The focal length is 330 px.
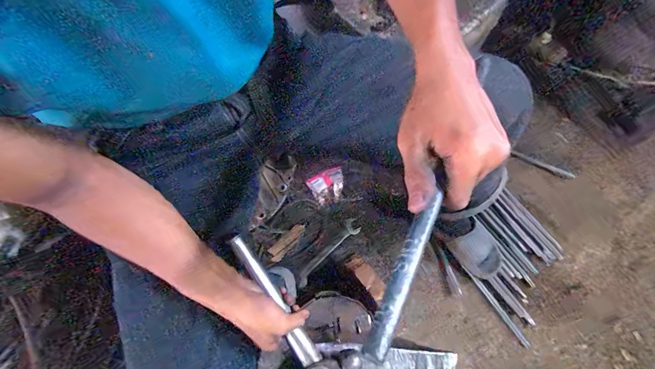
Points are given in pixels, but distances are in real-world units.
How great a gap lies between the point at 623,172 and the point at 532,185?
26.9cm

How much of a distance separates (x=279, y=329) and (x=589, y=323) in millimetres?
896

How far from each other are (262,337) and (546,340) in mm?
795

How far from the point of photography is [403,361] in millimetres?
507

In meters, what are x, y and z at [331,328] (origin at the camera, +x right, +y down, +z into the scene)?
(0.007, 0.286, 0.659)

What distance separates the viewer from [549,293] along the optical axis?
0.877 meters

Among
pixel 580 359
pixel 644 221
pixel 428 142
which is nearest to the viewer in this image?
pixel 428 142

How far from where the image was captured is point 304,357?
0.460 m

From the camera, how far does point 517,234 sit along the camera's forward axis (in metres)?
0.903

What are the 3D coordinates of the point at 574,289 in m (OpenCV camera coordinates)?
(0.663, 0.282, 0.890)

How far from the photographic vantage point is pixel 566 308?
0.874 meters

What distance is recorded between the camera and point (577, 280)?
898mm

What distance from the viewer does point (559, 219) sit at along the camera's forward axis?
3.095ft

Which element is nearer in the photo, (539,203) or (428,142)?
(428,142)

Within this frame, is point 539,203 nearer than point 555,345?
No

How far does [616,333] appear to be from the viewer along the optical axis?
854 millimetres

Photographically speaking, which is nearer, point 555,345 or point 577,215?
point 555,345

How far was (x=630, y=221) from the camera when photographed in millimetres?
931

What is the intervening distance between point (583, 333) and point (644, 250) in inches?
11.44

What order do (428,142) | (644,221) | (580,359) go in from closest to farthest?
(428,142), (580,359), (644,221)

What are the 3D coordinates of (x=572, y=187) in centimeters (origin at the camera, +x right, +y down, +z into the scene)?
(71.9, 1.0, 97.2)

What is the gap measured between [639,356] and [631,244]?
0.920ft

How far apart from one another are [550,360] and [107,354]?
3.800ft
